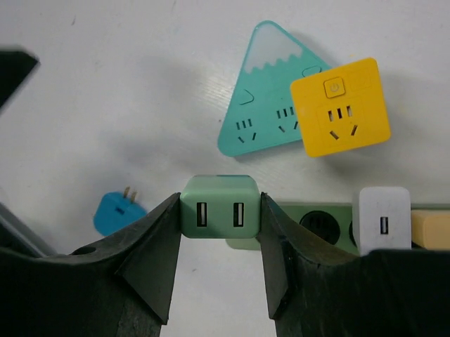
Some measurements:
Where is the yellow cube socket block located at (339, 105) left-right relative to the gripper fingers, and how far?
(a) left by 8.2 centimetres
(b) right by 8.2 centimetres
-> b
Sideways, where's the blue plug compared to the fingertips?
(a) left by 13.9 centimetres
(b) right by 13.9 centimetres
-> a
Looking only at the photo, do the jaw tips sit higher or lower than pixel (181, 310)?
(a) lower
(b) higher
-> b
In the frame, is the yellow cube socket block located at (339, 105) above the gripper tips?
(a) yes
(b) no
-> a
